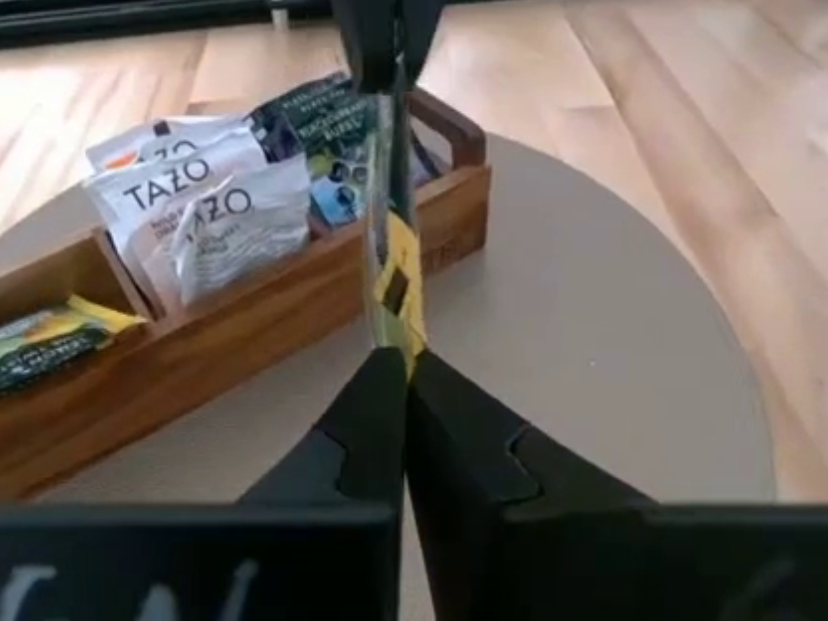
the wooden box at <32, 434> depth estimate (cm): 22.4
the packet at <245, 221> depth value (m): 0.242
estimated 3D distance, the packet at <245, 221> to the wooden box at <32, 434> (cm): 10.6
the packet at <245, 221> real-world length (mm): 55
